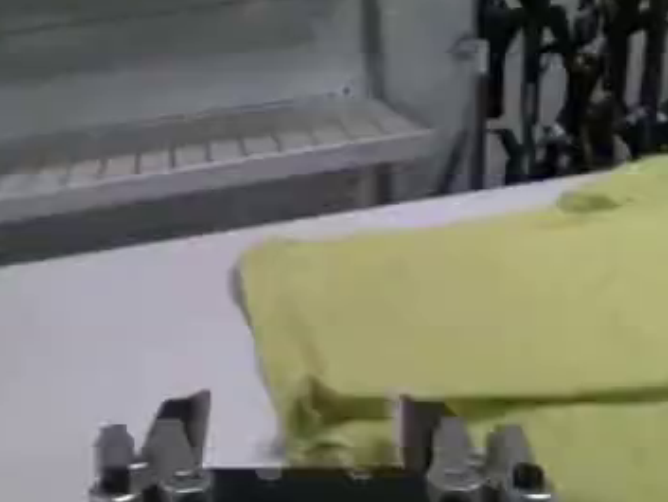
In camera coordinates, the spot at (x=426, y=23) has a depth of 1.36 meters.
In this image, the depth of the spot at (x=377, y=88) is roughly 1.31 meters.
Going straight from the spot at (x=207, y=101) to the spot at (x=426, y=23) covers 0.50 meters.
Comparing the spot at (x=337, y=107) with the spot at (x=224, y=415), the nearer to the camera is the spot at (x=224, y=415).
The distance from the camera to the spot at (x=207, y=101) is 1.25 meters.
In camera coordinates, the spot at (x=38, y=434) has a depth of 0.29 meters.
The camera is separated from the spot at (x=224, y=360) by 0.34 meters.
